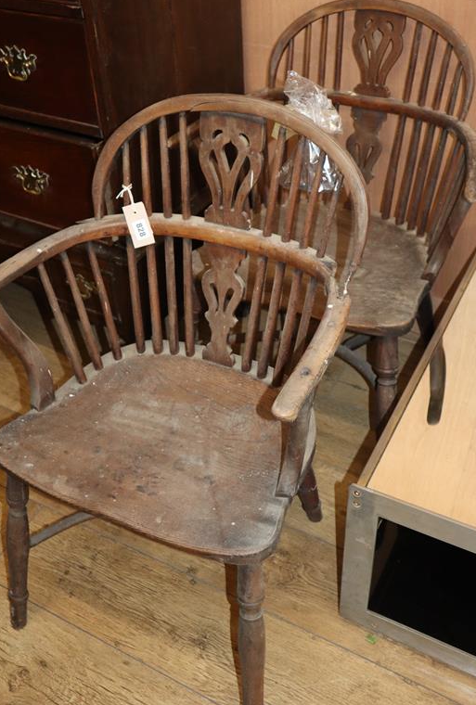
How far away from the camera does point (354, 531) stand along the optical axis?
1336 mm

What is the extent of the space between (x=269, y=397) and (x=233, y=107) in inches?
21.0

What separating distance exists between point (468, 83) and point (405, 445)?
0.82 meters

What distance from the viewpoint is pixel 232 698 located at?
4.61 ft

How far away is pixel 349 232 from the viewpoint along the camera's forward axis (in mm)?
1769

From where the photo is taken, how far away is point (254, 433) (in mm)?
1330

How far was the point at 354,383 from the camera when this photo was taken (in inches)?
81.8

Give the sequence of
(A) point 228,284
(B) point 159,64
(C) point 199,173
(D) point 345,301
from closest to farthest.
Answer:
(D) point 345,301 < (A) point 228,284 < (B) point 159,64 < (C) point 199,173

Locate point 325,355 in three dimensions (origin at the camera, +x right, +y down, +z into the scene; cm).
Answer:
(13, 0, 107)

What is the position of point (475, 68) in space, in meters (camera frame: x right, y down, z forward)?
(0.58, -0.69, 1.76)

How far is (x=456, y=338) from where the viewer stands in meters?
1.73

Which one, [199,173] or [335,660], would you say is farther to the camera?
[199,173]

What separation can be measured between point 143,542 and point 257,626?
1.92 ft

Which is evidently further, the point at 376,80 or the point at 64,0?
the point at 376,80

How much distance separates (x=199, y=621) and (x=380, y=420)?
23.2 inches

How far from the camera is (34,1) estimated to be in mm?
1463

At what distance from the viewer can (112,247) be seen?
1700mm

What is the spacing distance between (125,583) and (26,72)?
3.75ft

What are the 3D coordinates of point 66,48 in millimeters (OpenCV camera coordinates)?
(-351, -622, 1486)

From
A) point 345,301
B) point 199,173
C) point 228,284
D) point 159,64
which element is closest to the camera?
point 345,301

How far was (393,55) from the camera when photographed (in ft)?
5.67

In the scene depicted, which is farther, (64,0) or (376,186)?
(376,186)

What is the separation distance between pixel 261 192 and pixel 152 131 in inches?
13.1
